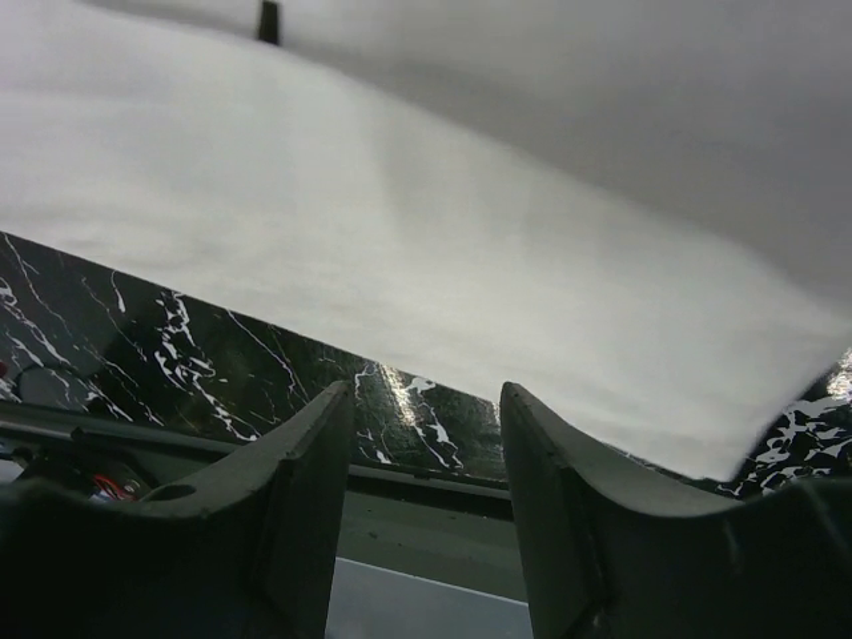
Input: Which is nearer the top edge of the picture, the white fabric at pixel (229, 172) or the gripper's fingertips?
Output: the white fabric at pixel (229, 172)
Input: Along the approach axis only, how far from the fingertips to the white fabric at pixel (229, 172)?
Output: 0.092 metres
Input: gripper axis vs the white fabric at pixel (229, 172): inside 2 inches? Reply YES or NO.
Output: NO
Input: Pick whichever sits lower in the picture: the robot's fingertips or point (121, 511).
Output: point (121, 511)
